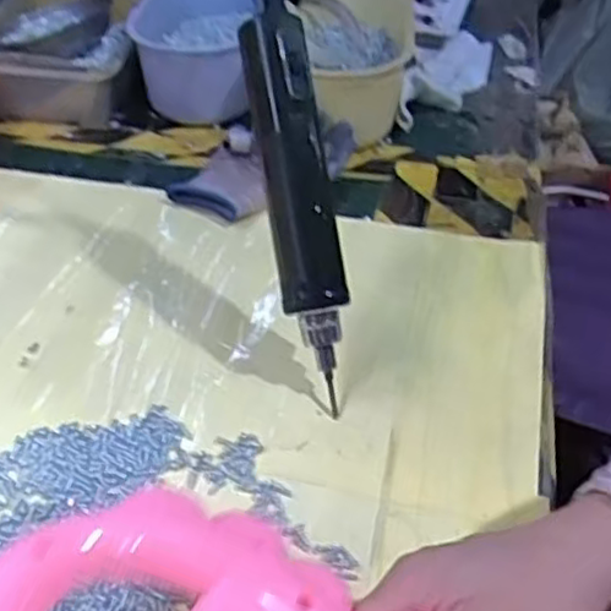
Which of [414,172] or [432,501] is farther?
[414,172]

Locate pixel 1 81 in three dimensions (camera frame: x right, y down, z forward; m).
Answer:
(-0.299, -0.221, 0.780)

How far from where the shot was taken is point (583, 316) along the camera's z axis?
833mm

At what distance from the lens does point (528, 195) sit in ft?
2.34

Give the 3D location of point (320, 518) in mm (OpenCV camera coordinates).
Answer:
(8, 117, 447)

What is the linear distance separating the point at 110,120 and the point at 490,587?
2.055 feet

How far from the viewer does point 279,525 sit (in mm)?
444

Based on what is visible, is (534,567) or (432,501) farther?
(432,501)

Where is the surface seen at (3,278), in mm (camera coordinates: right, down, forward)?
(-232, -21, 613)

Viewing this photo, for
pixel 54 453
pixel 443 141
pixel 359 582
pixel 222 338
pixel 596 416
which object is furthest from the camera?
pixel 443 141

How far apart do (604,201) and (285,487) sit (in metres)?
0.71

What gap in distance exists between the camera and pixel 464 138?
31.90 inches

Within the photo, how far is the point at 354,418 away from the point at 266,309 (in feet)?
0.37

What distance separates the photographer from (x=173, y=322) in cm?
57.8

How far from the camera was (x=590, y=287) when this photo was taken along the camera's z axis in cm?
87.0

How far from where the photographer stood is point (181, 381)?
52.9cm

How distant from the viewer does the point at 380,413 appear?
20.11 inches

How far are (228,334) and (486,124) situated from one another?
40.7cm

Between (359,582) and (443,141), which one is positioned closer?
(359,582)

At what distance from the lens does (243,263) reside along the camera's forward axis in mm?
629

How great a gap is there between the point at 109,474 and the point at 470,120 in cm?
53.8

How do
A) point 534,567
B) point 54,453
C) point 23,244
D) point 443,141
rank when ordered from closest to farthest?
1. point 534,567
2. point 54,453
3. point 23,244
4. point 443,141

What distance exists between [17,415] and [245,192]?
270 millimetres
